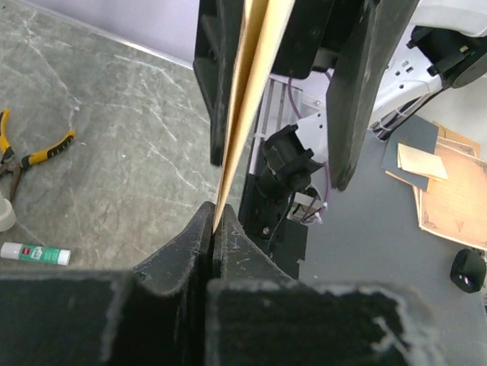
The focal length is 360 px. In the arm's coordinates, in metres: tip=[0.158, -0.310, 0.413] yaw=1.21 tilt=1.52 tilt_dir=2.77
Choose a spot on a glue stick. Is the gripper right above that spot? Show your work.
Glue stick: at (15, 252)
Where the gripper would land: (131, 357)
Gap right in the picture ≈ -0.168 m
Gap up in the picture ≈ 0.108 m
Picture right, in the arm's axes = (cos(yaw), sin(yaw)) = (cos(1.21), sin(1.21)) = (0.353, 0.936)
Picture up, in the arm's axes = (-sin(yaw), cos(yaw)) = (-0.936, 0.353)
Move = gap right * picture right + gap up * picture up = -0.168 * (0.353, 0.936) + 0.108 * (-0.936, 0.353) = (-0.160, -0.119) m
New position = tip + move = (0.158, -0.310) + (-0.160, -0.119) = (-0.002, -0.429) m
Distance to move = sqrt((-0.160)^2 + (-0.119)^2) = 0.199 m
Lined up (within 0.02 m)? 0.199 >= 0.02, so no
